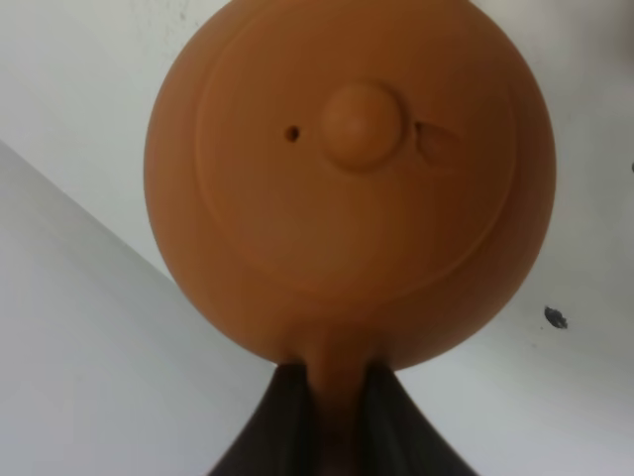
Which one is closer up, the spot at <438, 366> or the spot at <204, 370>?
The spot at <438, 366>.
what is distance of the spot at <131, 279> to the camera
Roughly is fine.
47 centimeters.
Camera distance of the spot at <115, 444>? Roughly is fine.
42 centimeters.
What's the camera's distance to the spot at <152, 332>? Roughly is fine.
46 centimeters.
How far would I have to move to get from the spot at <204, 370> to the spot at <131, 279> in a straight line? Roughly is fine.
9 centimeters.
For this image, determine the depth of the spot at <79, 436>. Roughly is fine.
42 centimeters.
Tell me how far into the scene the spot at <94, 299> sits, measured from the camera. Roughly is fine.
46 centimeters.
